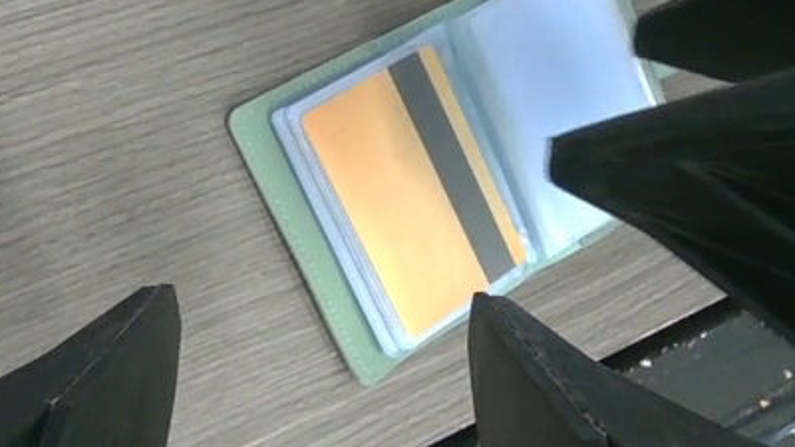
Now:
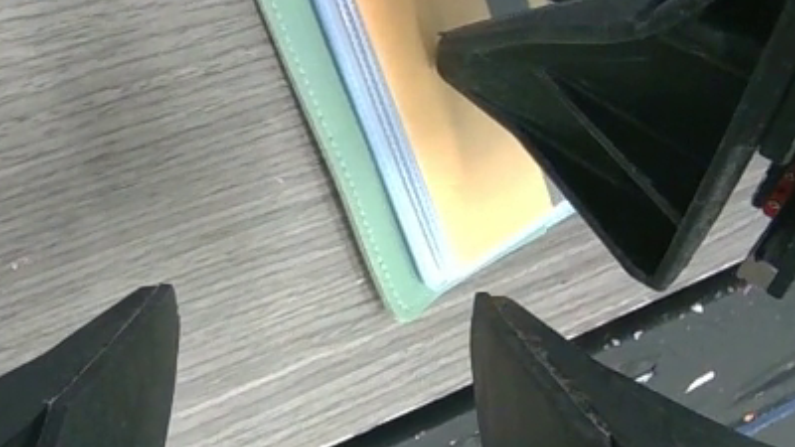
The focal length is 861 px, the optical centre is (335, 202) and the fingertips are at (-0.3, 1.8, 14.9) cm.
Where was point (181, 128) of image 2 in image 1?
[175, 239]
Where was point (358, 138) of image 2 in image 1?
[318, 236]
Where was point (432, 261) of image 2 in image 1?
[388, 335]
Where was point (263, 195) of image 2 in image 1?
[245, 288]
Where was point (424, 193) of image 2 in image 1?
[376, 280]
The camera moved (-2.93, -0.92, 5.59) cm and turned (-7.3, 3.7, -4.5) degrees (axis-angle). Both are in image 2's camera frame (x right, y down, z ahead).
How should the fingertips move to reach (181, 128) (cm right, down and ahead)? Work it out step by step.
Match in image 1: (175, 239)
Lens distortion: small
Without the rotation = (175, 239) rotated by (7.3, -3.7, 4.5) degrees = (118, 114)
Shift in x = 118 - 181 = -63 px
Pixels from centre = 118 - 335 = -217 px
Depth = (focal length × move right - pixels from centre × move ahead) / shift = (861 × (-2.93) - (-217) × 5.59) / (-63) = (-2522.73 - (-1213.03)) / (-63) = -1309.7 / (-63) = 20.8 cm
Right of the camera = (x - centre x) × depth / focal length = (181 - 335) × 20.8 / 861 = -3.7 cm
Down from the camera = (y - centre y) × depth / focal length = (128 - 202) × 20.8 / 861 = -1.8 cm
Offset = (right, down, depth) - fingertips = (-3.7, -1.8, 20.8) - (-0.3, 1.8, 14.9) = (-3.4, -3.6, 5.9) cm
Would closing now pinch that exact spot? no
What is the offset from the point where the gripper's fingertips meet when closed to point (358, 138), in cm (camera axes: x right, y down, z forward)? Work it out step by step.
Match in image 1: (318, 236)
Lens distortion: small
Without the rotation = (318, 236) rotated by (7.3, -3.7, 4.5) degrees = (264, 122)
Shift in x = 264 - 358 = -94 px
Pixels from centre = 264 - 335 = -71 px
Depth = (focal length × move right - pixels from centre × move ahead) / shift = (861 × (-2.93) - (-71) × 5.59) / (-94) = (-2522.73 - (-396.89)) / (-94) = -2125.84 / (-94) = 22.6 cm
Right of the camera = (x - centre x) × depth / focal length = (358 - 335) × 22.6 / 861 = 0.6 cm
Down from the camera = (y - centre y) × depth / focal length = (138 - 202) × 22.6 / 861 = -1.7 cm
Offset = (right, down, depth) - fingertips = (0.6, -1.7, 22.6) - (-0.3, 1.8, 14.9) = (0.9, -3.5, 7.7) cm
Would closing now pinch that exact spot? no
